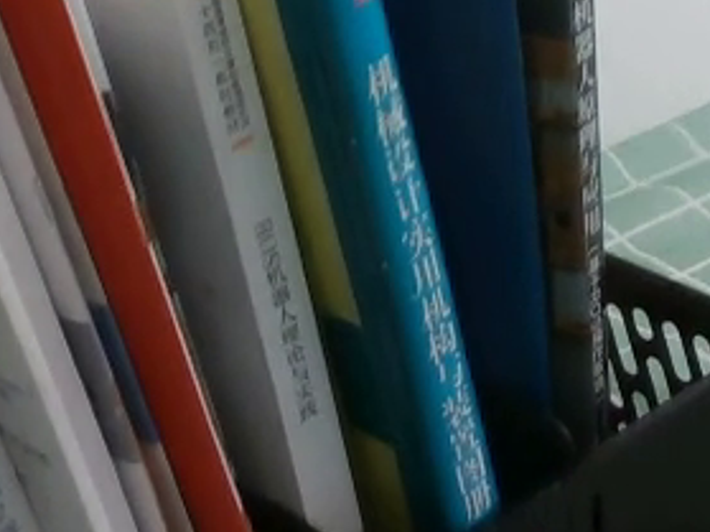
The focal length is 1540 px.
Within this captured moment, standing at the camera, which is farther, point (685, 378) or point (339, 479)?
point (685, 378)

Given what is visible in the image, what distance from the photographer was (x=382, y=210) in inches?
14.33

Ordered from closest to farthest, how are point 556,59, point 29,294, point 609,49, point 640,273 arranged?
point 29,294, point 556,59, point 640,273, point 609,49

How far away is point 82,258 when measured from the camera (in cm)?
33.5

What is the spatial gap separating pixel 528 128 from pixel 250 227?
8.9cm

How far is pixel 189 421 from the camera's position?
362 millimetres

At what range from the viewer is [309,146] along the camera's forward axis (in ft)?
1.184

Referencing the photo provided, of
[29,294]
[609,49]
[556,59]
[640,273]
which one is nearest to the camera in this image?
[29,294]

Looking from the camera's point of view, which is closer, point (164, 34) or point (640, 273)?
point (164, 34)

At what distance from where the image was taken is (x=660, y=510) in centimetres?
48.5

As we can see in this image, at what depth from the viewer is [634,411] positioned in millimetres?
570

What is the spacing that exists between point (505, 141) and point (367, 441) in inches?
3.53

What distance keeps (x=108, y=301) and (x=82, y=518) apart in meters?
0.049

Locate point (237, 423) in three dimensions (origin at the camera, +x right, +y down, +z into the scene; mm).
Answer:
(-31, 42, 411)

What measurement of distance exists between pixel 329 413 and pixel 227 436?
28 millimetres

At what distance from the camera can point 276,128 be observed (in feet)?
1.192

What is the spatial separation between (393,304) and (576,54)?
8.4 cm

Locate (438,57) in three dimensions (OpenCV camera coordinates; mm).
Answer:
(23, -56, 415)

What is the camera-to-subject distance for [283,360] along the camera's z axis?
0.395 meters

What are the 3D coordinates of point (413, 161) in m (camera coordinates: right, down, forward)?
(0.014, -0.025, 0.365)

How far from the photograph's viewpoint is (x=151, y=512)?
0.370 m

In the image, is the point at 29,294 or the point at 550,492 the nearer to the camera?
the point at 29,294

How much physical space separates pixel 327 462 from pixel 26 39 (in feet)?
0.532
